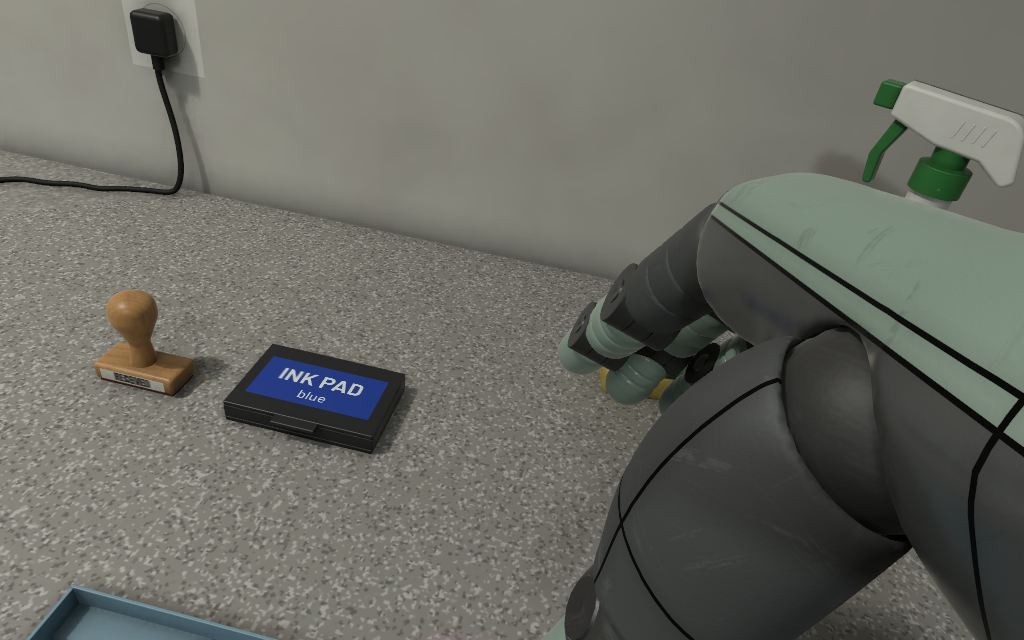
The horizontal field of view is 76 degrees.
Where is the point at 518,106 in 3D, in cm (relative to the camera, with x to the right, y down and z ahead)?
(0.6, -20.6, 63.5)

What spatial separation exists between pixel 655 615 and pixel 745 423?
0.034m

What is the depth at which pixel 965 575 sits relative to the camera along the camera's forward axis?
2.64 inches

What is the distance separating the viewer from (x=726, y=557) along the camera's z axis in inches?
3.55

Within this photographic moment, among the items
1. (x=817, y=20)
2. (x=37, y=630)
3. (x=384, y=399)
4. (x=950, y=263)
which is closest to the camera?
(x=950, y=263)

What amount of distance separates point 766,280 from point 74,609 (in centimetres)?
39.4

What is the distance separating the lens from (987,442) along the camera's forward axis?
6.4cm

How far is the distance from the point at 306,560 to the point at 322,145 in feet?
1.491

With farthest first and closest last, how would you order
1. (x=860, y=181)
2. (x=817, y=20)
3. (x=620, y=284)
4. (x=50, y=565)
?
(x=860, y=181) > (x=817, y=20) > (x=50, y=565) > (x=620, y=284)

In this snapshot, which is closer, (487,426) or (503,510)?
(503,510)

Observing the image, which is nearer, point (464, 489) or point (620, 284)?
point (620, 284)

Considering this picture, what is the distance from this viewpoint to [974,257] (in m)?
0.077

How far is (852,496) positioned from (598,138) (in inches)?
23.22

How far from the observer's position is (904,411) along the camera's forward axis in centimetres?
7.3

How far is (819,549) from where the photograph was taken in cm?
8.5

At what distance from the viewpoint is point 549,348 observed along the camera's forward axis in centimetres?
59.5

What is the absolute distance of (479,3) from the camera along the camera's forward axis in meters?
0.591

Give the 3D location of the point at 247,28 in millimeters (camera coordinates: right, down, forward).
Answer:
(-258, -285, 643)

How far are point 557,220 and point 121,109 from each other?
0.490 meters

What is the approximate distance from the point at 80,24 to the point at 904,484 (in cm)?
83.6

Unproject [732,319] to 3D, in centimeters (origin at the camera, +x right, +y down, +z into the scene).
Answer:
(4.3, 0.0, 12.9)

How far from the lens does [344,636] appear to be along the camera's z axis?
356mm

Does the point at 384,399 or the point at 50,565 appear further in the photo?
the point at 384,399
